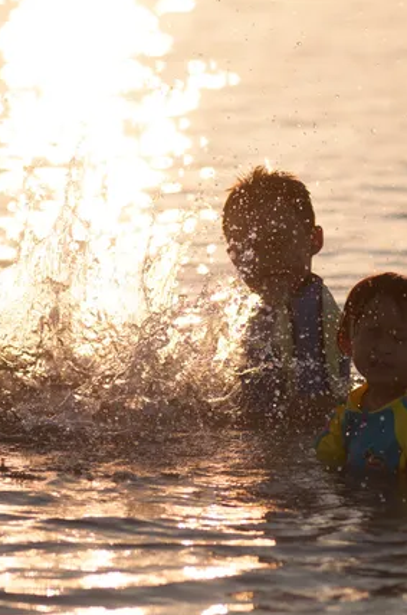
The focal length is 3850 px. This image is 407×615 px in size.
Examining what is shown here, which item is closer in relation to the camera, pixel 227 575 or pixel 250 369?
pixel 227 575

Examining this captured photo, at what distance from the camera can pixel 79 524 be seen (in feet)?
47.8

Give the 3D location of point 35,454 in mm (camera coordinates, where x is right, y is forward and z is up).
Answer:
(-743, 16990, -648)

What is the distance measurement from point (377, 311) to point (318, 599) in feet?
9.06

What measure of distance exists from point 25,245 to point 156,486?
5.33m

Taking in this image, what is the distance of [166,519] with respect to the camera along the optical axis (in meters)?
14.8

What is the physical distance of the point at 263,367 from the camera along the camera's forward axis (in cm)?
1858

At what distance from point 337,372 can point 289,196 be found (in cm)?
90

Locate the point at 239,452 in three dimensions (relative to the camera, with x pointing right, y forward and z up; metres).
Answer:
(0.16, 17.46, -0.66)

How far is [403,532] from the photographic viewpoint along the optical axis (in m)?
14.7

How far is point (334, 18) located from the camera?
46895 millimetres

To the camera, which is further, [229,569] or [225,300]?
[225,300]

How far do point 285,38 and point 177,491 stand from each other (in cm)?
2846

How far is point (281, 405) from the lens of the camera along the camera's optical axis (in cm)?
1859

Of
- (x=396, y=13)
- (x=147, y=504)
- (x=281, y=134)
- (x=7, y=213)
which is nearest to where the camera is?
(x=147, y=504)

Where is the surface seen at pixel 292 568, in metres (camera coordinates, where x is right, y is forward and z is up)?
(0.32, 13.72, -0.93)

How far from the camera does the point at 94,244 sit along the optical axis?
22.2 meters

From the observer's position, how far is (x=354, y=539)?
14.5 metres

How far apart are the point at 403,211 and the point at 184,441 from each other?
11.1m

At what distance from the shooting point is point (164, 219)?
2662 cm

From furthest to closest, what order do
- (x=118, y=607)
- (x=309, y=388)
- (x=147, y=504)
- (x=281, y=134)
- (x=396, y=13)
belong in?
(x=396, y=13), (x=281, y=134), (x=309, y=388), (x=147, y=504), (x=118, y=607)

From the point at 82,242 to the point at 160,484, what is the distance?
562 centimetres

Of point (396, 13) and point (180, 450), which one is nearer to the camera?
point (180, 450)
